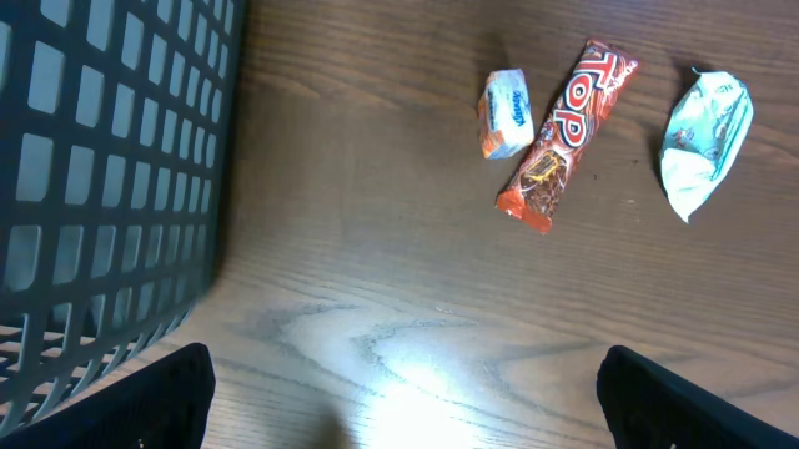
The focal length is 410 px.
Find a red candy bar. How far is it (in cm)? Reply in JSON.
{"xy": [606, 67], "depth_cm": 33.9}
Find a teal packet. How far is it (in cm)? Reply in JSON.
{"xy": [714, 111], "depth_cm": 31.6}
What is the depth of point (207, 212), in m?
0.334
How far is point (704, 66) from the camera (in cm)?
35.7
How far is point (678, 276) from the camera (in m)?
0.355
